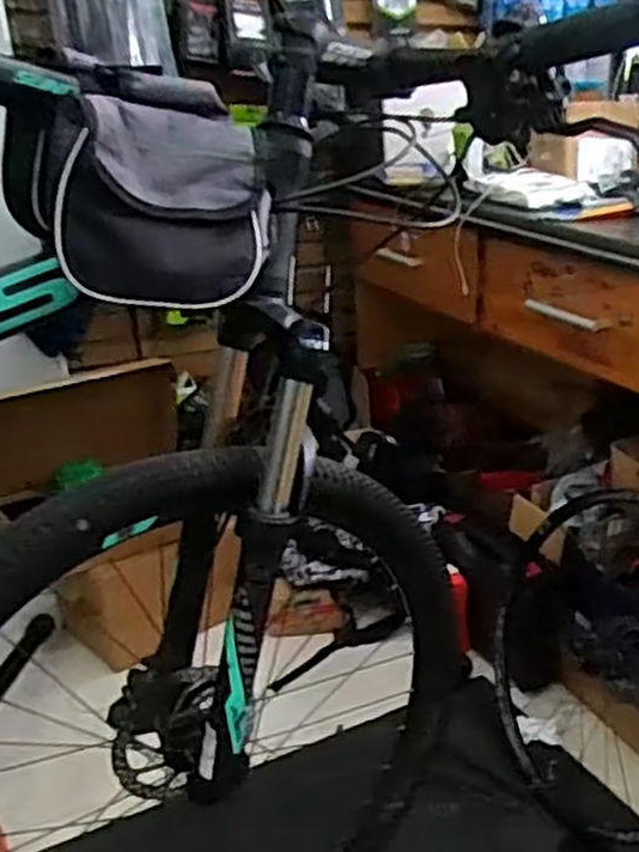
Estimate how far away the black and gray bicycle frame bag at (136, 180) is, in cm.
66.0
